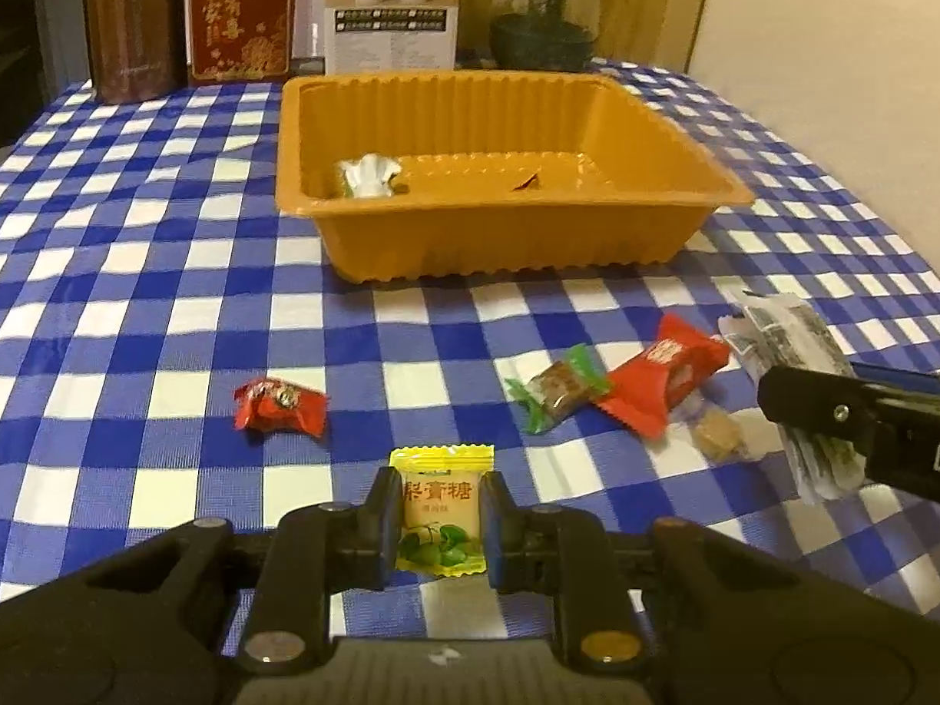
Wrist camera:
(1) If objects are stored in an array ordered by image column, with index 0 at the left, which gets the last index: the red packet at (663, 380) or the brown canister?
Solution: The red packet.
(2) If a robot asked for the leftmost of the brown canister and the yellow candy packet at (440, 511) picked the brown canister, did it make a mistake?
Solution: No.
(3) When sorting by increasing size, is it an error if the red box at (240, 8) comes later than the small red candy at (280, 405)?
Solution: No.
(4) For a loop over y counting up from 0 in top-left-origin pixel coordinates, which is reached first, the small red candy at (280, 405) or the white wrapper?
Solution: The white wrapper.
(5) If a vertical line swept across the image from right to left, which would it hit last: the small red candy at (280, 405) or the tan sweet?
Solution: The small red candy.
(6) To nest the tan sweet onto the small red candy at (280, 405), which horizontal direction must the tan sweet move as the camera sees it: right or left?
Solution: Left.
